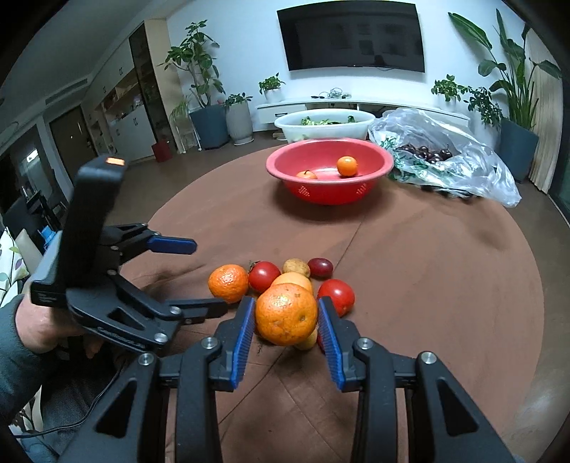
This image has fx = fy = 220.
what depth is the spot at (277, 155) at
About 345 millimetres.
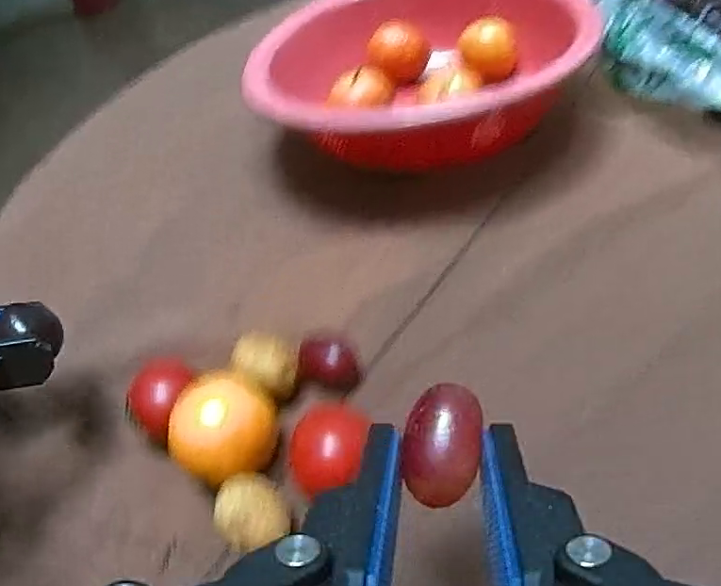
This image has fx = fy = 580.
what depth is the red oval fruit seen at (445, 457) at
About 117 millimetres.
